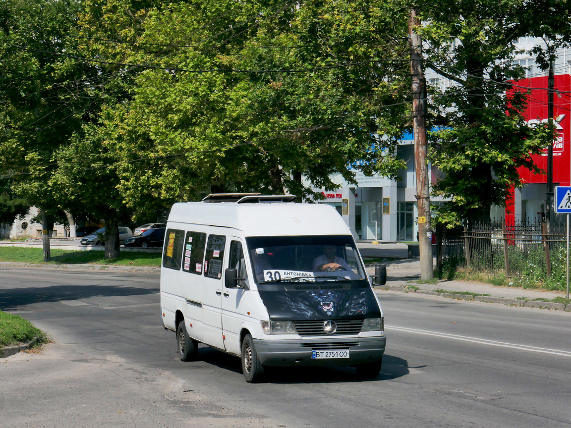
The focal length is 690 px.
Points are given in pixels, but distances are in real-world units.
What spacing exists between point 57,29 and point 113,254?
13.8 meters

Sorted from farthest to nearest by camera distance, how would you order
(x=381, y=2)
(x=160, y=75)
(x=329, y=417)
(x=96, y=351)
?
1. (x=160, y=75)
2. (x=381, y=2)
3. (x=96, y=351)
4. (x=329, y=417)

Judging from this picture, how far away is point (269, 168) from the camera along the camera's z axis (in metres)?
32.7

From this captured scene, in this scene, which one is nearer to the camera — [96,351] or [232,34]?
[96,351]

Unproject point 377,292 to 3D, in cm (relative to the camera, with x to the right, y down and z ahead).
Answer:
(303, 258, 2252)

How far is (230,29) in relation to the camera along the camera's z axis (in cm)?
3388

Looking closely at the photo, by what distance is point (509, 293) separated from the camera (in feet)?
65.0

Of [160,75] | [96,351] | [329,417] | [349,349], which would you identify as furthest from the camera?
[160,75]

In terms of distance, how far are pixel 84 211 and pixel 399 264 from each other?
76.9 feet

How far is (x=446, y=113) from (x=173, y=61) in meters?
14.8

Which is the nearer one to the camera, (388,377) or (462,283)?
(388,377)

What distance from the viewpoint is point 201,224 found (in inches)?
415

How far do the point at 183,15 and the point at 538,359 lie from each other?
28.7m

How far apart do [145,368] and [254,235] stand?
2.62m

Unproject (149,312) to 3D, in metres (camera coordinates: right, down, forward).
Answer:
(-3.40, 2.46, 17.14)

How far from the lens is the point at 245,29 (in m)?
34.5

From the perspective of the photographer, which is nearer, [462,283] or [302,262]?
[302,262]

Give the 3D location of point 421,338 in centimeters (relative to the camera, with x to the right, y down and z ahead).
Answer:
(242, 221, 1220)

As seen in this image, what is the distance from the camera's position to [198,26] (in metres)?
33.9

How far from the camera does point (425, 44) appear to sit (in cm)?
2438

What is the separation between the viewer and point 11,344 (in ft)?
37.1

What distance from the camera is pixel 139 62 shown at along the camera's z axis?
3600 centimetres

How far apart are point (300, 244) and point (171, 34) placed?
27.3 metres
